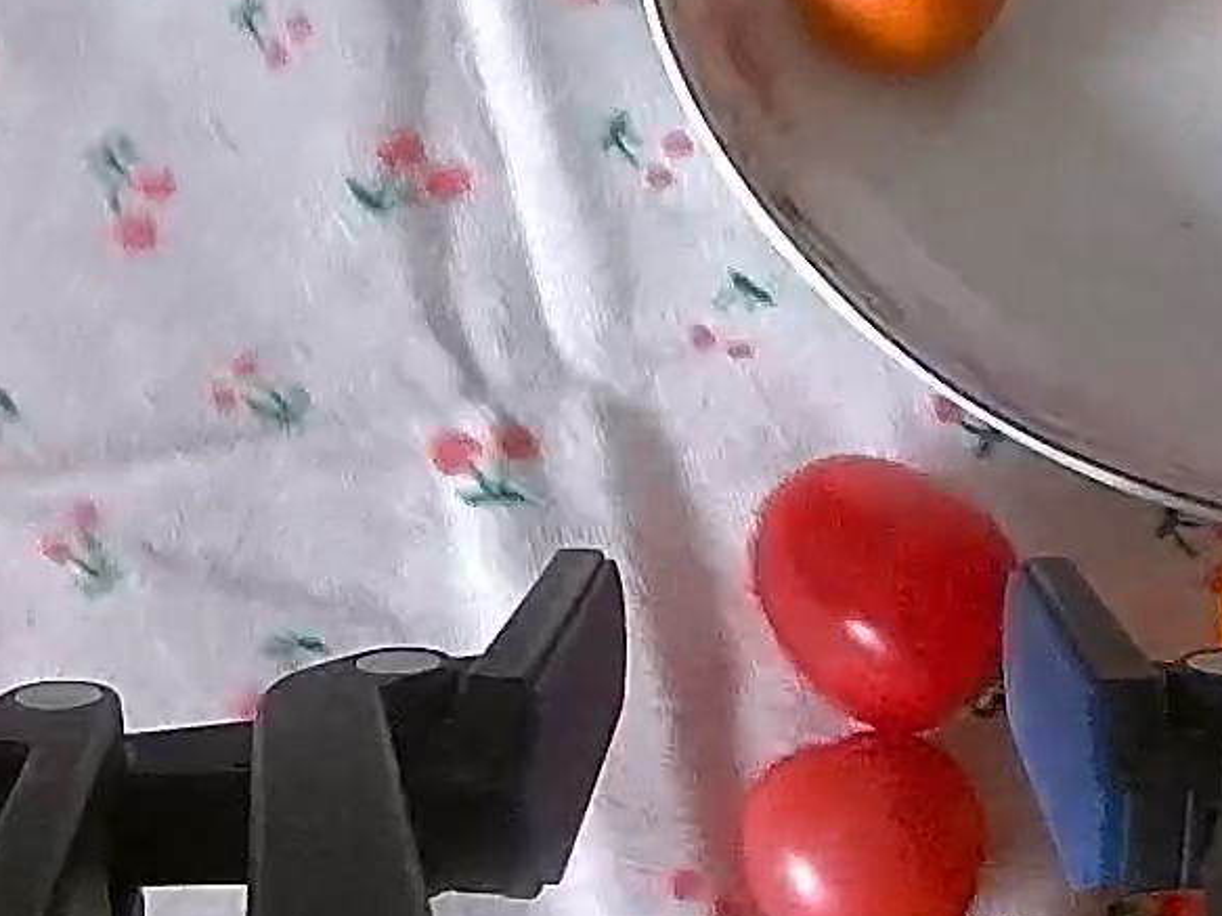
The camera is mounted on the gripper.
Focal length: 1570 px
If the cherry-print cloth at x=99, y=183 were pushed sideways toward the image's middle, would it go left or right?

right

Would taping a card over the left half of the image leave the cherry-print cloth at x=99, y=183 mostly uncovered?

no

Suppose a robot must pull the red cherry tomato at x=881, y=579, not push it, so it ends up further off-centre in the image. Which side of the red cherry tomato at x=881, y=579 should the gripper hold, right or left?

right

